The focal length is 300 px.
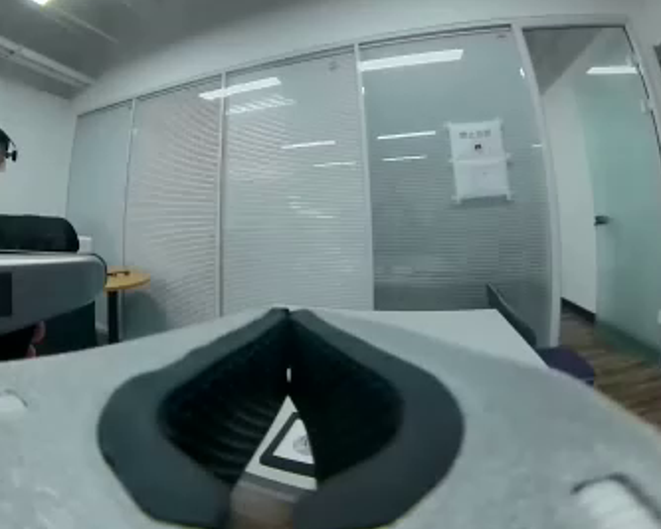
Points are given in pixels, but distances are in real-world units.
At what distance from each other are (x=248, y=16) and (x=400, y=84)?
58.53 inches

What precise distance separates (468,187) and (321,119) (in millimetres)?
1053

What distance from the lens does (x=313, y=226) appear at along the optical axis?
6.596 feet

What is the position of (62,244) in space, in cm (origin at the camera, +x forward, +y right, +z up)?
(93.0, -103.8, -0.1)

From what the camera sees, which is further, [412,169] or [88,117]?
[88,117]

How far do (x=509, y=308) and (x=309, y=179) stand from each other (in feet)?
4.506

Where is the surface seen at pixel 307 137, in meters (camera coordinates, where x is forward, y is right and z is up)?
(1.928, -0.143, 0.857)

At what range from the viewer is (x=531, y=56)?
156.0cm

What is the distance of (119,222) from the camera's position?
244.2cm

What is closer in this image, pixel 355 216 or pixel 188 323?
pixel 355 216

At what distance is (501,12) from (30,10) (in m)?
4.771

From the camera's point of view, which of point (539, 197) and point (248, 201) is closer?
point (539, 197)

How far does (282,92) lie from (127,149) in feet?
5.517

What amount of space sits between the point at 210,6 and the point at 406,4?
183.1 cm

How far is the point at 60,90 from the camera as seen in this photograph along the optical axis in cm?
233.5

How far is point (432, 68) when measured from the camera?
1672 mm

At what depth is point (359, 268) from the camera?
6.498 feet

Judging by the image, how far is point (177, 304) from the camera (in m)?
2.370

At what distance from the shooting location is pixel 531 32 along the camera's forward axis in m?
1.518

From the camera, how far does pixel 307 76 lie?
1.853 meters

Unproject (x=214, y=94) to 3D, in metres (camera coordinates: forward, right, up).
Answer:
(2.035, -0.936, 1.345)

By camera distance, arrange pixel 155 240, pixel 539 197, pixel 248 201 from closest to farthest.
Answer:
1. pixel 539 197
2. pixel 248 201
3. pixel 155 240

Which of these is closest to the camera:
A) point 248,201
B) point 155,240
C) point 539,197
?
point 539,197
